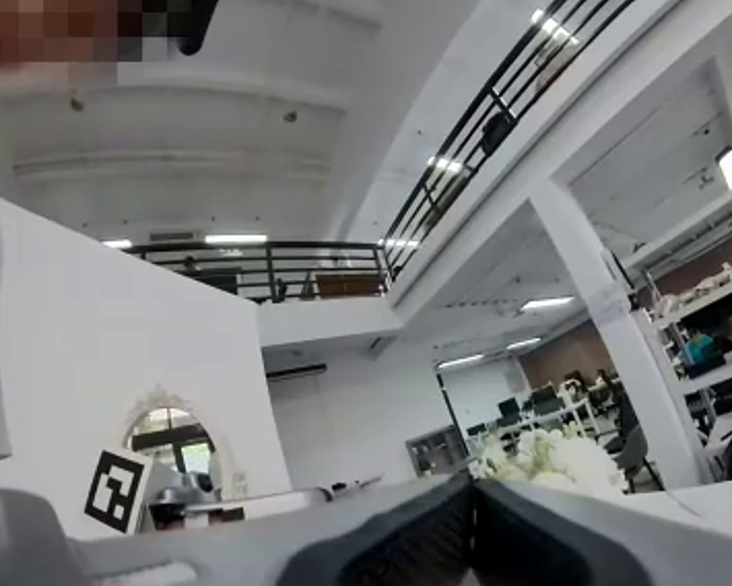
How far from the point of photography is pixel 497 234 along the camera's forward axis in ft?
7.673

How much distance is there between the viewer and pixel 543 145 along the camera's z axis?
182.1 cm

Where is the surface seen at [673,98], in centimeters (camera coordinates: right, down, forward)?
(207.6, -156.0, 138.1)

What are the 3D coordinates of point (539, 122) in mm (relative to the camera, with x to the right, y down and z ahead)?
(1076, -1187, 1755)

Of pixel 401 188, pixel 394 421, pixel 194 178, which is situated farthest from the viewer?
pixel 401 188

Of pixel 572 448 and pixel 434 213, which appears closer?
pixel 572 448

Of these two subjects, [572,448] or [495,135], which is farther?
[495,135]

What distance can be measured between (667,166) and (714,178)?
23.73 inches

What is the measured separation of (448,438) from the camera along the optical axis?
4373mm

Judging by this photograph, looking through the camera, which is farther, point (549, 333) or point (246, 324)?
point (549, 333)

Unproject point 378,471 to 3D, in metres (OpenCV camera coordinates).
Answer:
(0.061, 2.398, 3.894)

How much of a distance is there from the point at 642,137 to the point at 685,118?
447 mm

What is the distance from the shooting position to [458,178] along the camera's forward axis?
3.181 meters

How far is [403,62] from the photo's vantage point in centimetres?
364.8

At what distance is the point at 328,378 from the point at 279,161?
3.728m

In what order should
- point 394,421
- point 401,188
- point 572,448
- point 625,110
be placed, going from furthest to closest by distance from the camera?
1. point 401,188
2. point 394,421
3. point 625,110
4. point 572,448

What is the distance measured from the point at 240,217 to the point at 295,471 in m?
4.829

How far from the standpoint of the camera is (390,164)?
5832 mm

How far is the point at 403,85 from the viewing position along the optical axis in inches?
147.96

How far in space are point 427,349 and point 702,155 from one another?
181.00 inches

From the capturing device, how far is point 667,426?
1.111m

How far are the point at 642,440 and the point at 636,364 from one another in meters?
0.904

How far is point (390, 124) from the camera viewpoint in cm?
414.2
